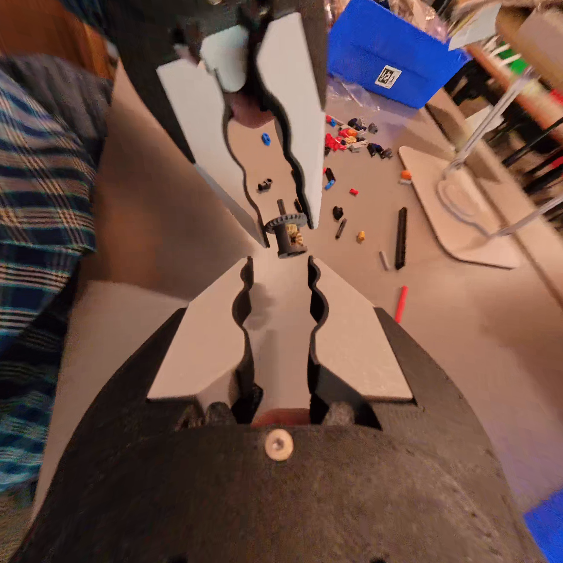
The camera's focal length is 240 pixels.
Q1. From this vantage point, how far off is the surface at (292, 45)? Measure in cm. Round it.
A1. ~11 centimeters

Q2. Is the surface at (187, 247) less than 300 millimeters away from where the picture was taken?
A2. yes

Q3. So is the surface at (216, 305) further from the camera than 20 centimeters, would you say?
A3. no

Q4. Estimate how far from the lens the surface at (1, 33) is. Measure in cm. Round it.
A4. ~48 centimeters

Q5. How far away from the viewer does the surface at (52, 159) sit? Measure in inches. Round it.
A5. ~5 inches

